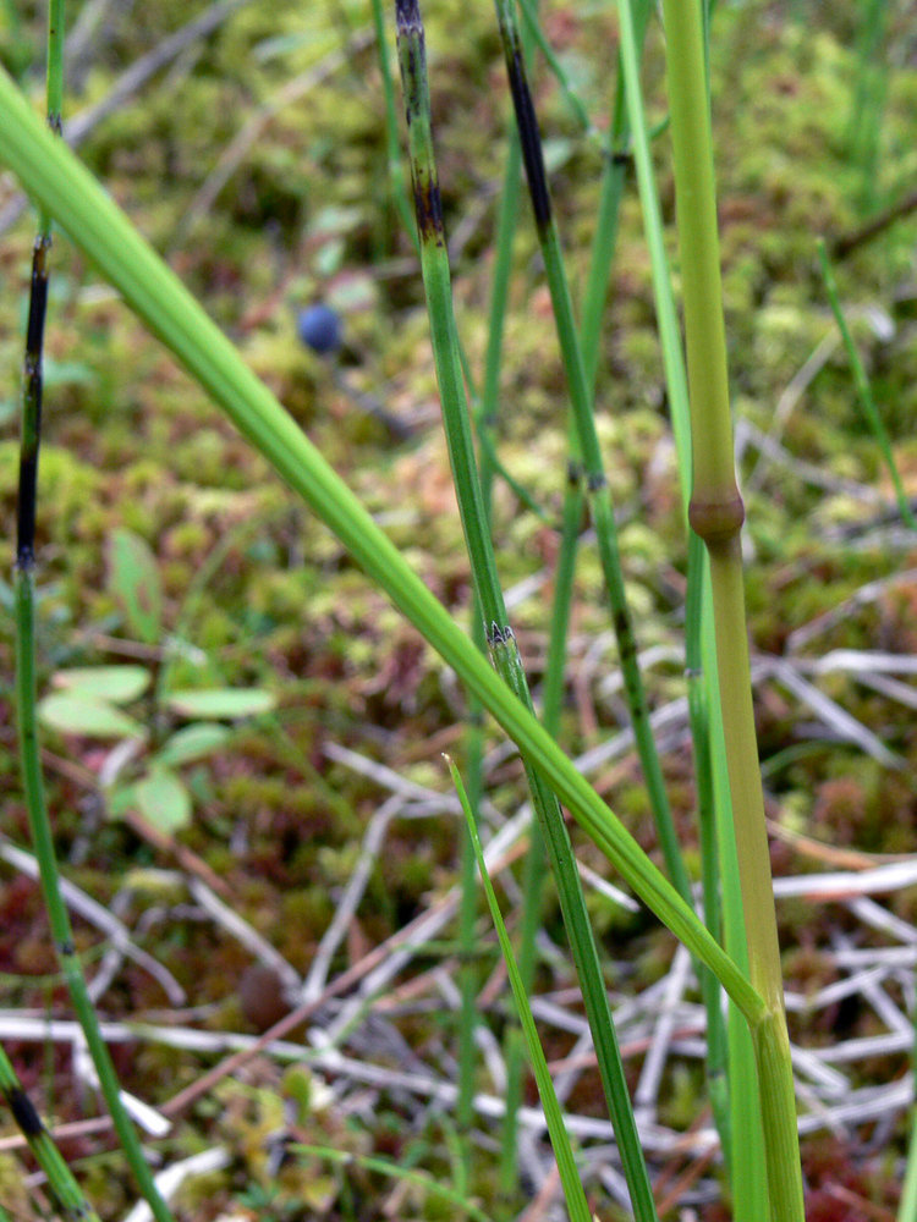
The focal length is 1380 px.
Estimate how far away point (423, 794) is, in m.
0.211
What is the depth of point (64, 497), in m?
0.253
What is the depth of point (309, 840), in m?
0.211
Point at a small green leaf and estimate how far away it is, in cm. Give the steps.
Position in the image: (136, 584)
Edge pixels: (121, 529), (153, 644)
Apparent size = sqrt((153 - 121)**2 + (644 - 529)**2) = 119 px
Actual size ~ 1.8 cm
Depth = focal length * actual size / apparent size = 1380 * 1.8 / 119 = 20.9 cm
